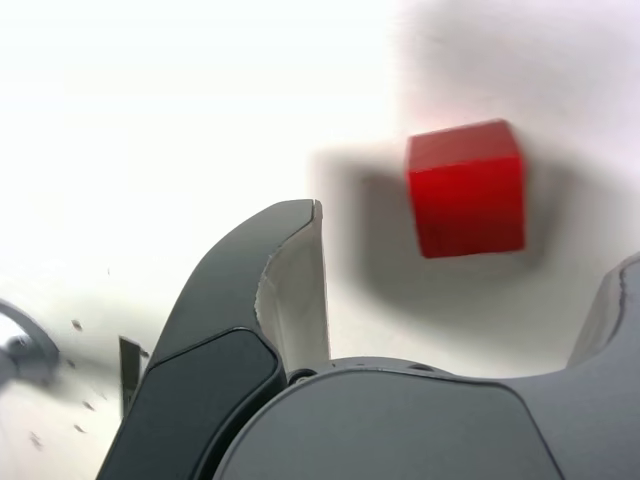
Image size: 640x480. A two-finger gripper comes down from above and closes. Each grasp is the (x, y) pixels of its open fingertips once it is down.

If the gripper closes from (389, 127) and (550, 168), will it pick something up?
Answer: Yes

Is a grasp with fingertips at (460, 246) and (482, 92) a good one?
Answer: Yes

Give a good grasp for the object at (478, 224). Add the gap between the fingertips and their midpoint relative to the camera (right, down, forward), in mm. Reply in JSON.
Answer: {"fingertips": [[390, 188], [542, 169]], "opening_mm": 63, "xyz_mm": [64, -27, 171]}

